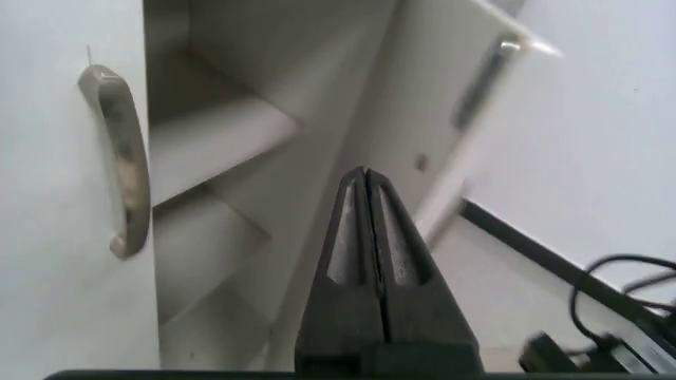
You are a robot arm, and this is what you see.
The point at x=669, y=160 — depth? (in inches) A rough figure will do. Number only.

31

